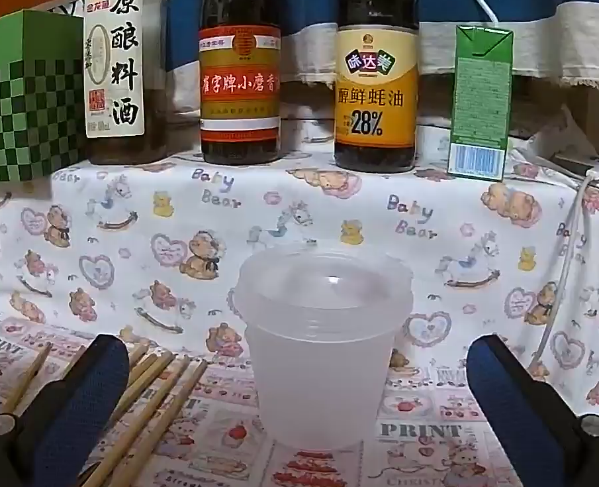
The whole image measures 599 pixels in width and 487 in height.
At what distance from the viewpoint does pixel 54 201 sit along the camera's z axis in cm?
28.4

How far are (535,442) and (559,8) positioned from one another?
10.29 inches

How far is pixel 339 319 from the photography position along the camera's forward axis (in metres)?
0.18

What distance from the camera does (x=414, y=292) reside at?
0.28 meters

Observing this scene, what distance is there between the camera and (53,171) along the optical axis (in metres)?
0.28

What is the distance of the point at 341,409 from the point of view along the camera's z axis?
0.21 m

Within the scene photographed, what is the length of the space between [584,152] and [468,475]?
296 millimetres

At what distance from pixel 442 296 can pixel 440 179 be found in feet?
0.27

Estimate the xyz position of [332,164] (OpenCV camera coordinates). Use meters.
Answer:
(0.024, -0.057, 0.292)

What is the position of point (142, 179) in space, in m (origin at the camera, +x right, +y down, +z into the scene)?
(-0.112, -0.045, 0.272)

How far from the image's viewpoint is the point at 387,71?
24.3 centimetres

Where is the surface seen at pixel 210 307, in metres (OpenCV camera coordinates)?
(-0.068, 0.049, 0.302)

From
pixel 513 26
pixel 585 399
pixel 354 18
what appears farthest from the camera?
pixel 585 399

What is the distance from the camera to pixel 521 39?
26.5 cm

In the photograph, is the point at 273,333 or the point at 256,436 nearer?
the point at 273,333

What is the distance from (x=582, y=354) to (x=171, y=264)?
0.33 metres

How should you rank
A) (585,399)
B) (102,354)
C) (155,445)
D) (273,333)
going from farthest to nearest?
(585,399) → (155,445) → (273,333) → (102,354)

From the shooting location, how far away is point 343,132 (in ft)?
0.89

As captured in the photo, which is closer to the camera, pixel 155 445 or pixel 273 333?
pixel 273 333

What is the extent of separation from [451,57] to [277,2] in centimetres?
14.8

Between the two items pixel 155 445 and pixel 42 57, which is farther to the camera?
pixel 42 57

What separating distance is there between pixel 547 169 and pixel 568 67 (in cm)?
9.3

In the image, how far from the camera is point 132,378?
10.81 inches
